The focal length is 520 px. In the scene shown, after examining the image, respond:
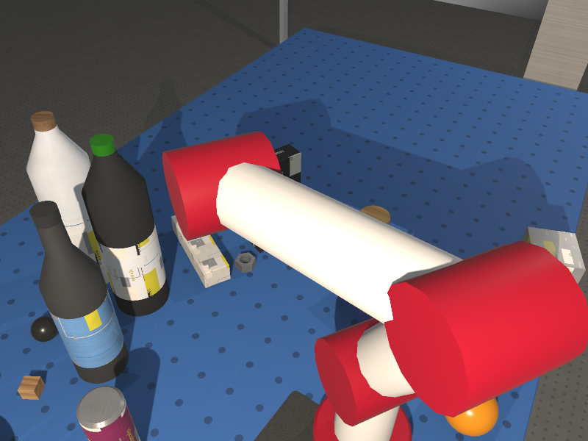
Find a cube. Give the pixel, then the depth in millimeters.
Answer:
(31, 387), 726 millimeters

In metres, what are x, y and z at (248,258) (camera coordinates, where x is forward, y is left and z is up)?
(0.942, 0.082, -0.069)

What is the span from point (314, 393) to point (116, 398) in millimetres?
286

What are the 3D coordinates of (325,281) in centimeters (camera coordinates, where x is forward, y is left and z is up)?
(44.2, -2.7, -5.2)

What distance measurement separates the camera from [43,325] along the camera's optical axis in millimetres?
789

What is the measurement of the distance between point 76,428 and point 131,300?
0.658ft

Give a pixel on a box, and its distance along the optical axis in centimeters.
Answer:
(204, 257), 90.6 centimeters

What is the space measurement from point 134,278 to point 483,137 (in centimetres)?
91.9

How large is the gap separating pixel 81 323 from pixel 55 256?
4.12 inches

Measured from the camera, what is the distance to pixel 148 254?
785 mm

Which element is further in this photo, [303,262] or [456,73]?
[456,73]

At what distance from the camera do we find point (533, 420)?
63.22 inches

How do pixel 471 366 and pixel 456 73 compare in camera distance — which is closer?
pixel 471 366

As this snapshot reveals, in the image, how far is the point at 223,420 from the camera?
0.719 meters

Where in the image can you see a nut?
(244, 259)

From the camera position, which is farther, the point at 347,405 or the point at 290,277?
the point at 290,277

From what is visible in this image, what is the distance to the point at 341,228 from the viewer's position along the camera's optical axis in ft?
1.418

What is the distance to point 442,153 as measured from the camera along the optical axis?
1.232 meters

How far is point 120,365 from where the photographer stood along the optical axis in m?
0.763

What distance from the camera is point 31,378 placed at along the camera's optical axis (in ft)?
2.415

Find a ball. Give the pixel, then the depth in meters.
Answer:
(43, 329), 0.787 meters
